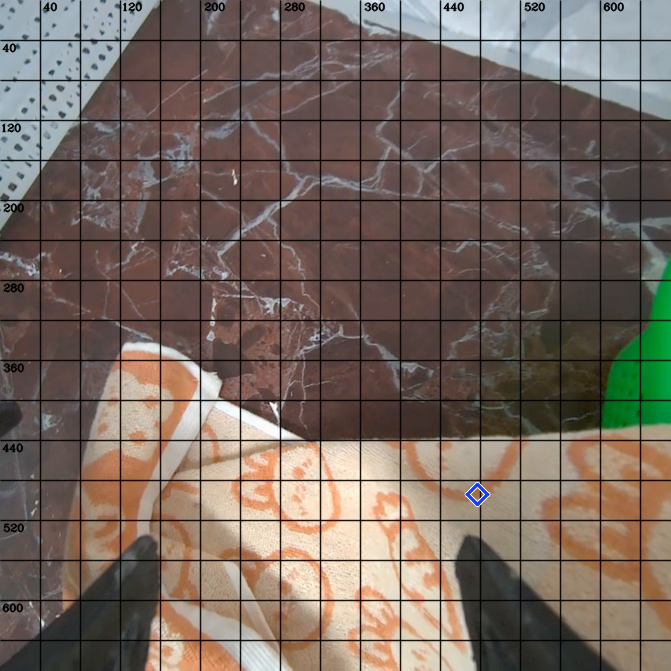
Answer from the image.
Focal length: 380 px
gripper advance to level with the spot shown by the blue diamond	36 mm
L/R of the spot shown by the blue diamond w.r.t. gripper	right
